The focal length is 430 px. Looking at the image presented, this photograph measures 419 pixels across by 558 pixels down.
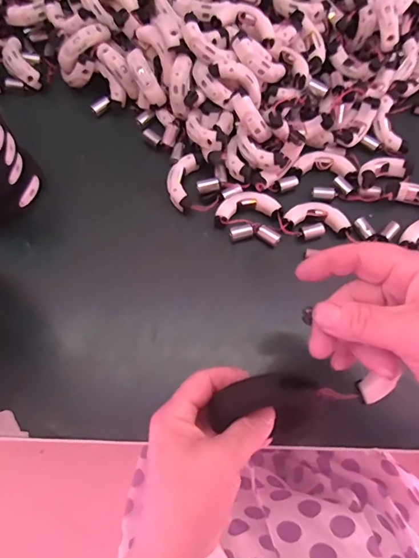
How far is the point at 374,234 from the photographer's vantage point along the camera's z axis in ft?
1.218

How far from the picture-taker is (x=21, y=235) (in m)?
0.375

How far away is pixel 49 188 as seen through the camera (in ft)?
1.292

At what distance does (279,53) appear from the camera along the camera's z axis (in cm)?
40.4

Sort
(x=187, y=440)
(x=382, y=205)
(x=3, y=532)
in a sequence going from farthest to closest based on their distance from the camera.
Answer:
1. (x=3, y=532)
2. (x=382, y=205)
3. (x=187, y=440)

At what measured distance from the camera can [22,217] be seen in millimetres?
376

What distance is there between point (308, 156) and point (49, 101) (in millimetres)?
260

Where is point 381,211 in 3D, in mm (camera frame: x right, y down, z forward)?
(156, -61, 393)

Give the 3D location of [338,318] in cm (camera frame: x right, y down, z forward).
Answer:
(7.0, 2.1, 23.3)

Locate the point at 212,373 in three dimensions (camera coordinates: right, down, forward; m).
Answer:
(0.002, 0.061, 0.276)

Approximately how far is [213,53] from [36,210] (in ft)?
0.676

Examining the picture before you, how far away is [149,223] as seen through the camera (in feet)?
1.391

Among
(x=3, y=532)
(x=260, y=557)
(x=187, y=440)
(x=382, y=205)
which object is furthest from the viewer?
(x=3, y=532)

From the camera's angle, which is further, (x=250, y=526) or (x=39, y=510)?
(x=39, y=510)

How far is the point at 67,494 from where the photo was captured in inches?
44.33

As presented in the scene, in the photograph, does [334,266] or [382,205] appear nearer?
[334,266]

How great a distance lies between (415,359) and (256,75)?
0.288 meters

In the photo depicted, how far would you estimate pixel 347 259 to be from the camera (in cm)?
24.9

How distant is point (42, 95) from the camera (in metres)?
0.433

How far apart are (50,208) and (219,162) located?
15.9cm

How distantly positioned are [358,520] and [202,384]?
221mm

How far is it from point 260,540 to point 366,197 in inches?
12.32
